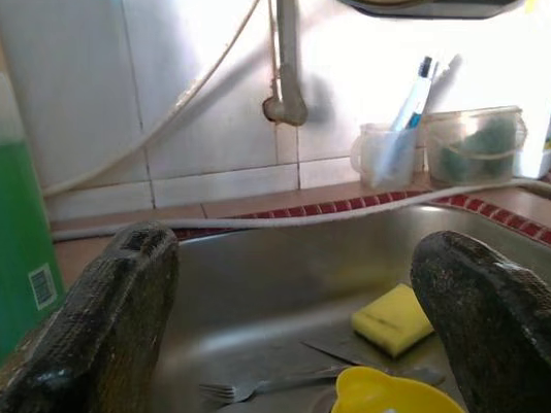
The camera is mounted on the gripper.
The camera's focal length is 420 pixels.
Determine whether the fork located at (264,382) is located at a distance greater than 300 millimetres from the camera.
Yes
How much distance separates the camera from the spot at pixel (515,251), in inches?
Somewhere near 17.0 inches.
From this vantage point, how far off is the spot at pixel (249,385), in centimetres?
Roughly 43.9 centimetres from the viewpoint.
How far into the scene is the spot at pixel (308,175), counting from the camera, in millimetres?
Somewhere near 561 millimetres.
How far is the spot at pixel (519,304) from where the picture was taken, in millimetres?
68 millimetres, roughly.
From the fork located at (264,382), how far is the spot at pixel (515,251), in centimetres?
Around 29.6 centimetres, point to point.
